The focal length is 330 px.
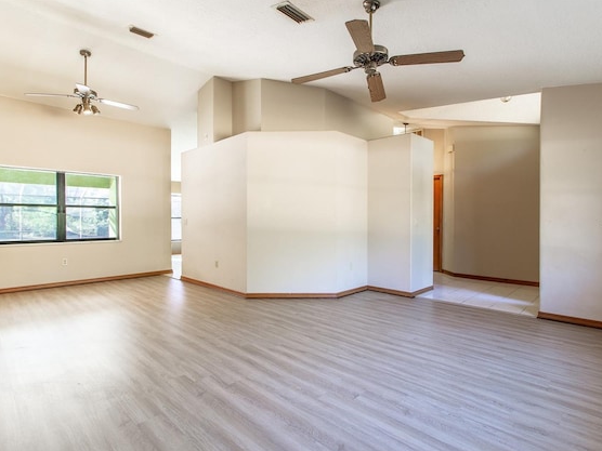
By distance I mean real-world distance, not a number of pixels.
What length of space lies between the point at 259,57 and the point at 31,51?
2974mm

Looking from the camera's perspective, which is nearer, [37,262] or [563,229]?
[563,229]

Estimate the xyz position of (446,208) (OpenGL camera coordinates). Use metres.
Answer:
(3.22, 0.39, -7.34)

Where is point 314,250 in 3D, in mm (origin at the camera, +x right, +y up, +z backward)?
(199, -379, -4994)

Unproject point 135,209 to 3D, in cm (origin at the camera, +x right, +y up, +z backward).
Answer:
(-347, 34, -676)

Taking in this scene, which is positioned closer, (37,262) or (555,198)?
(555,198)

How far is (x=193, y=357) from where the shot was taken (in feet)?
9.47

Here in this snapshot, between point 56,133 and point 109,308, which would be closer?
point 109,308

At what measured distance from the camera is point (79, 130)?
5991mm

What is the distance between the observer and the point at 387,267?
5381 mm

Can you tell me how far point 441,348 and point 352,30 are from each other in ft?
9.57

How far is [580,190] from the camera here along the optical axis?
4.06m

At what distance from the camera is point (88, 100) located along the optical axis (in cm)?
412

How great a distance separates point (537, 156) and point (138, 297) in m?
7.47

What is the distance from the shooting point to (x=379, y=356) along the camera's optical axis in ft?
9.67

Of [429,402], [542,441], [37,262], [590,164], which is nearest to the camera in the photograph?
[542,441]

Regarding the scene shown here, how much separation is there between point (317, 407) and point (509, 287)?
541cm

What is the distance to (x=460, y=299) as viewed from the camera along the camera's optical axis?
5.12m

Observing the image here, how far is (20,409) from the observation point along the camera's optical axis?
206 cm

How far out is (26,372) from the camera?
2565 millimetres

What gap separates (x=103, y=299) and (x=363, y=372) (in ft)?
13.9

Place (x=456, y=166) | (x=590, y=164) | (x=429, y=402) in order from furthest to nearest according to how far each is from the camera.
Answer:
1. (x=456, y=166)
2. (x=590, y=164)
3. (x=429, y=402)

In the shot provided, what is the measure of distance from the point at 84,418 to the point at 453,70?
5.09m
